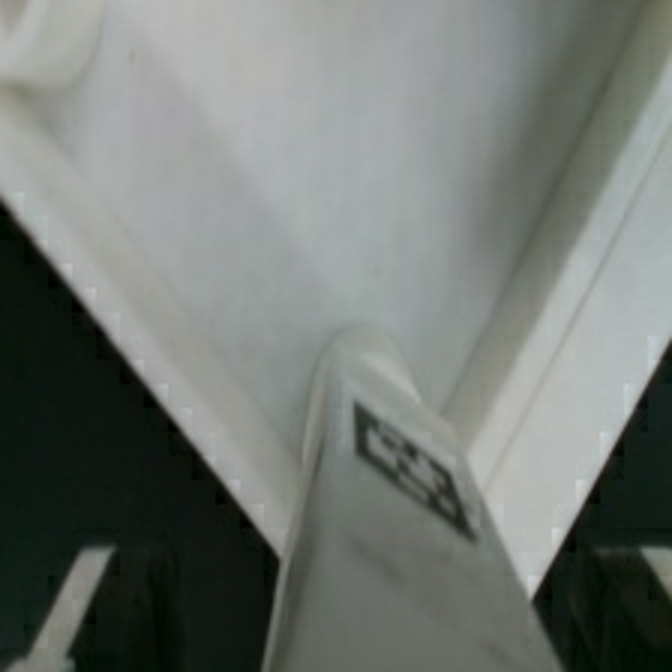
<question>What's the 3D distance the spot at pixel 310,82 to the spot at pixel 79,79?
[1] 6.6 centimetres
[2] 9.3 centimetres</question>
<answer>1</answer>
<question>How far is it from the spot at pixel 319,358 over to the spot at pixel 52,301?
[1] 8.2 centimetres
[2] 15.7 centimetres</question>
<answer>1</answer>
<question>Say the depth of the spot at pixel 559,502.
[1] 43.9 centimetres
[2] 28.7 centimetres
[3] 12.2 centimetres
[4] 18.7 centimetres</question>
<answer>3</answer>
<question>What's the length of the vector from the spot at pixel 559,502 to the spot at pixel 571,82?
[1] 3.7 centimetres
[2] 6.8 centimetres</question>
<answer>2</answer>
